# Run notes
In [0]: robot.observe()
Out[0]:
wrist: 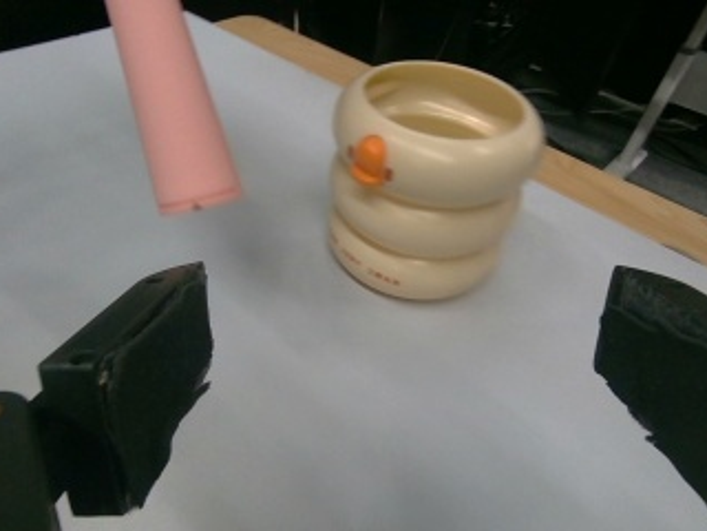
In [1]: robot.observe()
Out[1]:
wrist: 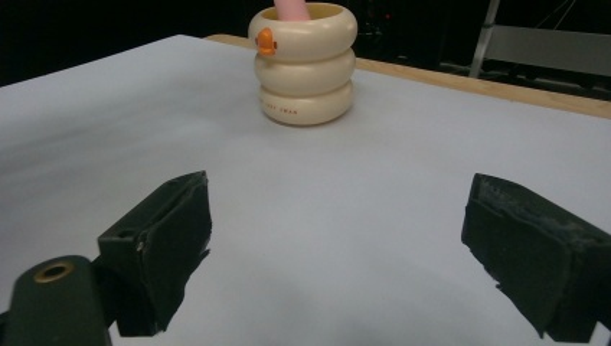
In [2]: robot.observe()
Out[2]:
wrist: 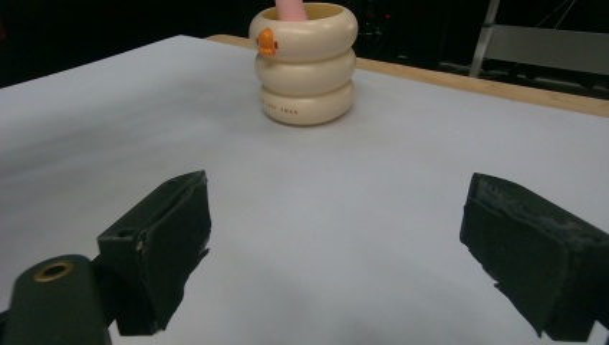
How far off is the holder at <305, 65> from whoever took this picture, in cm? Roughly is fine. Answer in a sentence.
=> Relative to the camera, the holder at <305, 65> sits at a depth of 28 cm.
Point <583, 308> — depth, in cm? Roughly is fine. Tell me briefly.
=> The range from the camera to point <583, 308> is 6 cm.
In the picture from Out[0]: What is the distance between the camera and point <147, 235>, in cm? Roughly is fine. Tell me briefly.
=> Point <147, 235> sits 29 cm from the camera.
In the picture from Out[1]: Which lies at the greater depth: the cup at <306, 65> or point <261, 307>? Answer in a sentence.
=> Of the cup at <306, 65> and point <261, 307>, the one farther from the camera is the cup at <306, 65>.
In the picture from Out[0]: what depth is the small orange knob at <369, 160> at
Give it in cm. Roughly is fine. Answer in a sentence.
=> The small orange knob at <369, 160> has a depth from the camera of 21 cm.
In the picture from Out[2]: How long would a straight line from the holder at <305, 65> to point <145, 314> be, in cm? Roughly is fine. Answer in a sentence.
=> Taking depth into account, the holder at <305, 65> and point <145, 314> are 25 cm apart.
